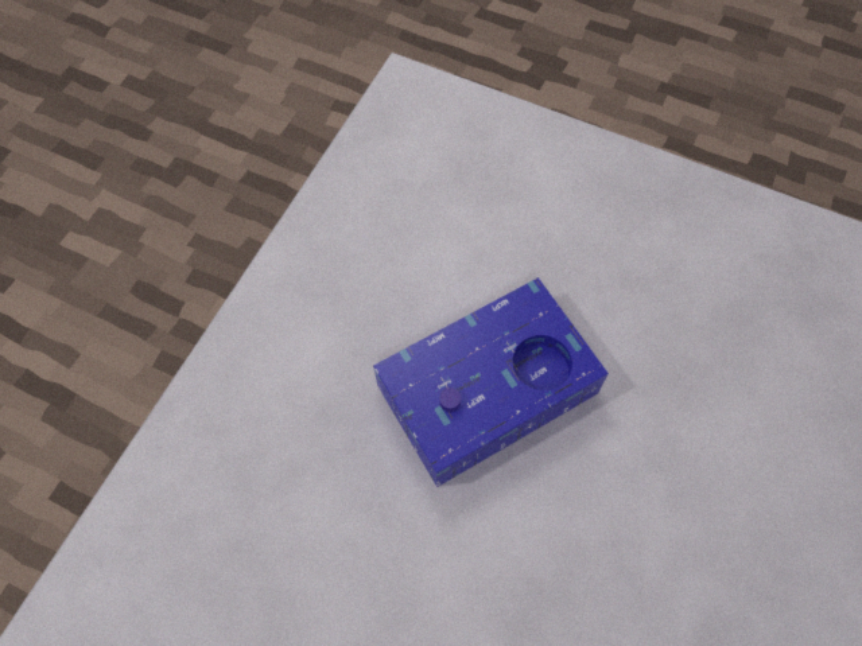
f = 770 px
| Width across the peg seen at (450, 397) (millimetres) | 14 |
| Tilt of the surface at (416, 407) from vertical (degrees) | 90 |
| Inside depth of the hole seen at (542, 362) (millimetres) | 17 |
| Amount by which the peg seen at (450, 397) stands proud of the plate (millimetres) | 9 |
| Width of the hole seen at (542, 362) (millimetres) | 39 |
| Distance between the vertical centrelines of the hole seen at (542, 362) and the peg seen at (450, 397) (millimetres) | 67 |
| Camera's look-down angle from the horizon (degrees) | 65 |
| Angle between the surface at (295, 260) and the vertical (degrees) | 90 |
